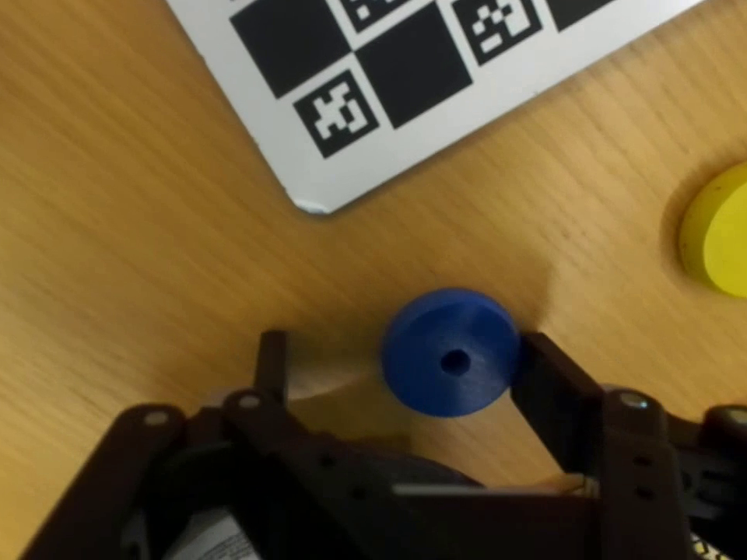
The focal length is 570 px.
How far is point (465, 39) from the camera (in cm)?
13.0
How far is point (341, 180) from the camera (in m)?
0.14
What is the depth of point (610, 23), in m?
0.13
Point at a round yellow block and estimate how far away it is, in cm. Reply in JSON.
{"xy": [745, 233], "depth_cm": 14.4}
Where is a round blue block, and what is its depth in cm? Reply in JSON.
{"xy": [453, 354], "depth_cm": 16.2}
